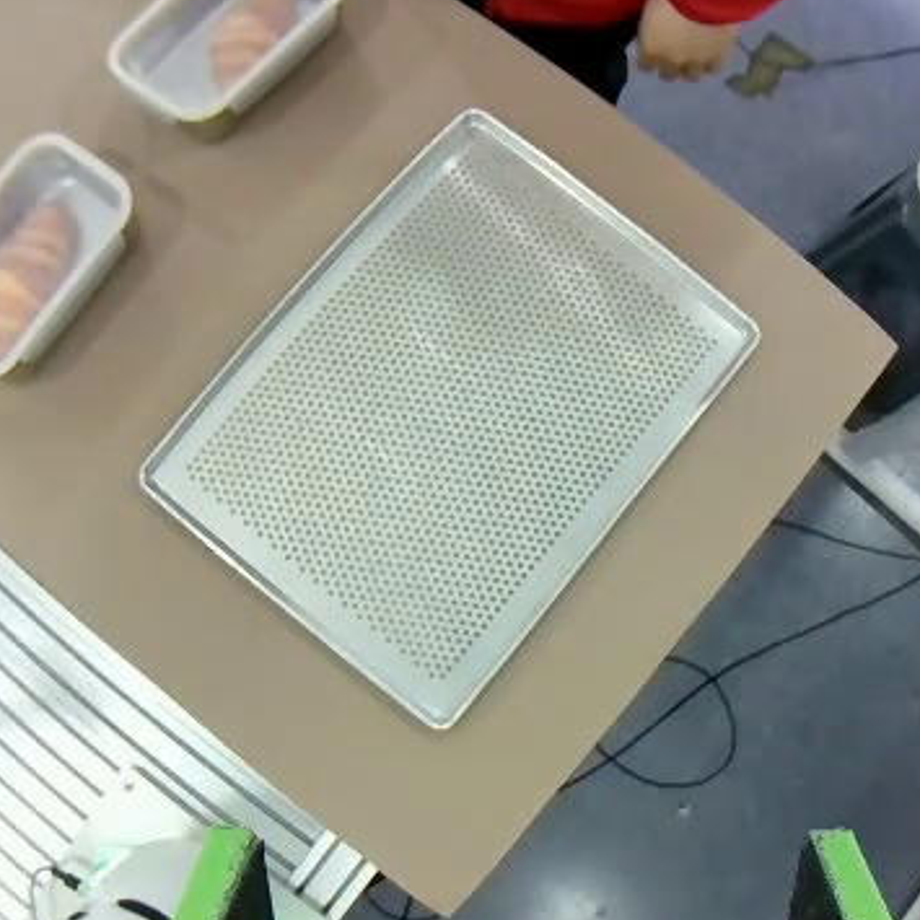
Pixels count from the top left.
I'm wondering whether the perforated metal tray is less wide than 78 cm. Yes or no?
yes
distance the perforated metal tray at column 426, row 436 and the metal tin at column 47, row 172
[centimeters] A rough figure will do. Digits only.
40
